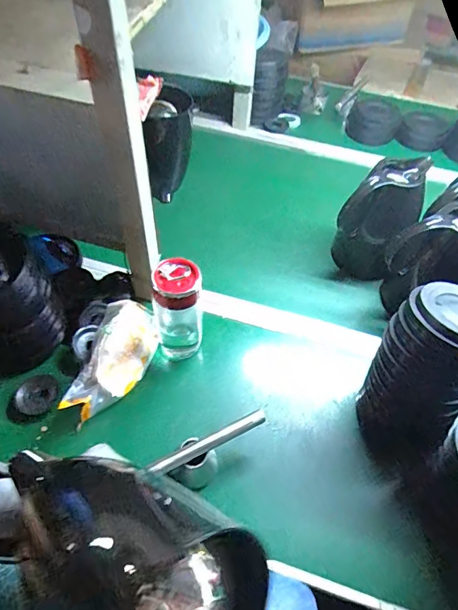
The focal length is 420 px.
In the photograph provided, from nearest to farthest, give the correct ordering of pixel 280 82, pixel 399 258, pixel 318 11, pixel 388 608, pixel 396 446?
pixel 388 608 → pixel 396 446 → pixel 399 258 → pixel 280 82 → pixel 318 11

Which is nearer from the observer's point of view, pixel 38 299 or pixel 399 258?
pixel 38 299

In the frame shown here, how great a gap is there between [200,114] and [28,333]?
0.728 meters

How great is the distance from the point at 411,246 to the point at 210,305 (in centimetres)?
32.8

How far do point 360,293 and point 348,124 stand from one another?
0.626 meters

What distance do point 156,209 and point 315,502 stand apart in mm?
649

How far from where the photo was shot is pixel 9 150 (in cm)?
66.1

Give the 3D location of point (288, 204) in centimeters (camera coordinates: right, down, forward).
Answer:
(13.3, -22.2, 92.1)

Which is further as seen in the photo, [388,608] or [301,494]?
[301,494]

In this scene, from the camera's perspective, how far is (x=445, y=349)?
50.4 centimetres

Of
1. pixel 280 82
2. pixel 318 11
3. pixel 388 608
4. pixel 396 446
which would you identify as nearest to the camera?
pixel 388 608

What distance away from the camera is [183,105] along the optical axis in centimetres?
90.9

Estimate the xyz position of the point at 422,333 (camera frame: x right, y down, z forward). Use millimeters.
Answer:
(237, 35, 512)

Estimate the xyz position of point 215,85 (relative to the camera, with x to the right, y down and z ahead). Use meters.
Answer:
(-0.032, -0.540, 1.023)

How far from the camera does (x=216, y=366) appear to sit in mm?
667

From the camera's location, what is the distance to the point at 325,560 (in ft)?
1.754

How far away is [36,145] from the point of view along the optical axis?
637mm

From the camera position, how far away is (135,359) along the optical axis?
0.617 meters

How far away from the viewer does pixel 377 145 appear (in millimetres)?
1148

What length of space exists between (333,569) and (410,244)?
46.7 centimetres

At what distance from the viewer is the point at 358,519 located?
1.815 ft

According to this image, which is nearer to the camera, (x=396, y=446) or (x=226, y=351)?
(x=396, y=446)

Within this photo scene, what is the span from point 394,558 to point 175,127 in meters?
0.792
